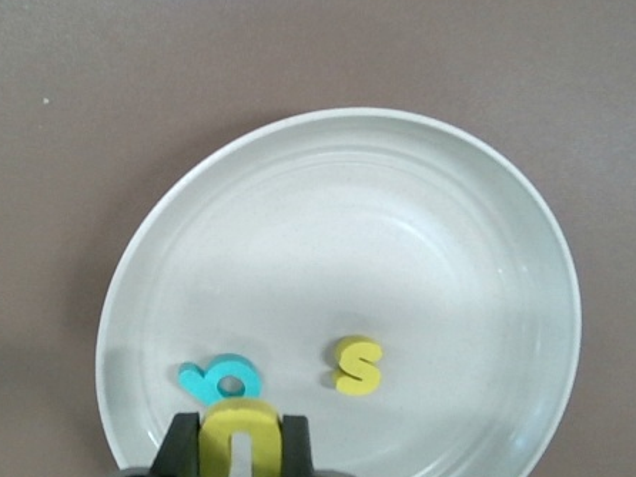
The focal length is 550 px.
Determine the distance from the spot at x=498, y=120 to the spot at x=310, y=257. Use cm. 10.2cm
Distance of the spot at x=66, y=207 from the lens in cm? 20.7cm
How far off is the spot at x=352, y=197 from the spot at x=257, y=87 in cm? 5.8cm
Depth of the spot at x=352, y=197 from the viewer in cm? 22.8cm
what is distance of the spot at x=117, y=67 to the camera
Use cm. 20.4cm
